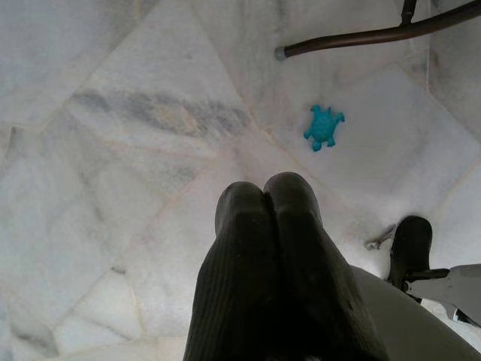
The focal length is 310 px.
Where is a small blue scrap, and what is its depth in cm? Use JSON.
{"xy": [325, 122], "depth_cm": 61.6}
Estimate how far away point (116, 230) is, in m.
0.661
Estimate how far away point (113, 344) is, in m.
0.663
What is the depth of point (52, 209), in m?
0.671
